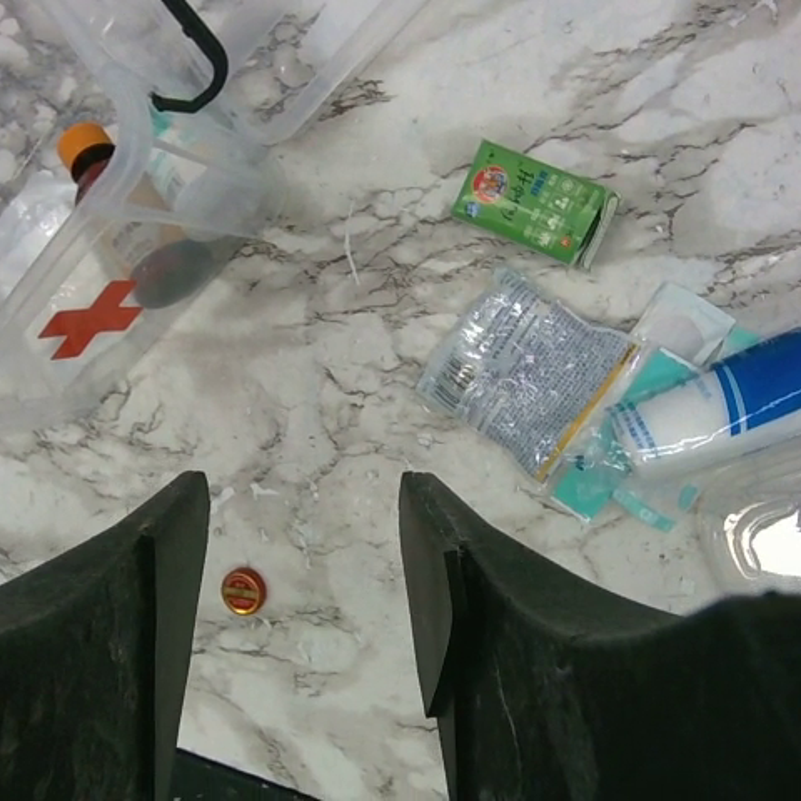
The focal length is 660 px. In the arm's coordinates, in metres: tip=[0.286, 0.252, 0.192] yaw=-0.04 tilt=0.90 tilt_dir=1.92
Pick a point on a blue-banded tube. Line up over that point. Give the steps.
Blue-banded tube: at (731, 401)
Going straight down, the gripper lands at: (468, 419)
Offset right in the image ≈ 0.101 m
Offset up in the image ≈ 0.012 m
Image right, in the arm's axes = (cos(yaw), sin(yaw)) = (cos(-0.04), sin(-0.04)) = (0.999, -0.040)
Image up, in the arm's axes = (-sin(yaw), cos(yaw)) = (0.040, 0.999)
Move = offset right · image right + offset up · image up = 0.101 · (0.999, -0.040) + 0.012 · (0.040, 0.999) = (0.101, 0.008) m
New position = tip + move = (0.286, 0.252) + (0.101, 0.008) = (0.387, 0.260) m
Distance to move = √(0.101² + 0.008²) = 0.101 m
Lined up already (within 0.02 m)? 0.101 ≥ 0.02, so no
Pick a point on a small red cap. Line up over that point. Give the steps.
Small red cap: at (241, 589)
Going straight down, the gripper lands at: (468, 419)
Offset right in the image ≈ -0.128 m
Offset up in the image ≈ -0.101 m
Image right, in the arm's axes = (cos(yaw), sin(yaw)) = (cos(-0.04), sin(-0.04)) = (0.999, -0.040)
Image up, in the arm's axes = (-sin(yaw), cos(yaw)) = (0.040, 0.999)
Move = offset right · image right + offset up · image up = -0.128 · (0.999, -0.040) + (-0.101) · (0.040, 0.999) = (-0.132, -0.096) m
New position = tip + move = (0.286, 0.252) + (-0.132, -0.096) = (0.154, 0.156) m
Distance to move = √((-0.132)² + (-0.096)²) = 0.163 m
Lined up already (within 0.02 m)? 0.163 ≥ 0.02, so no
